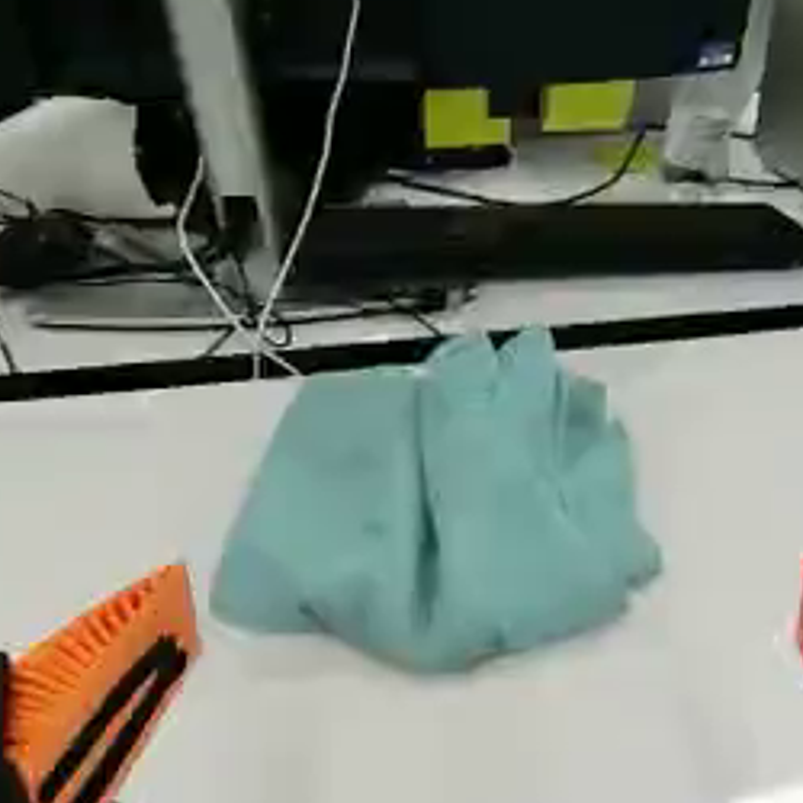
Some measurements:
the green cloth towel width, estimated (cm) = 22
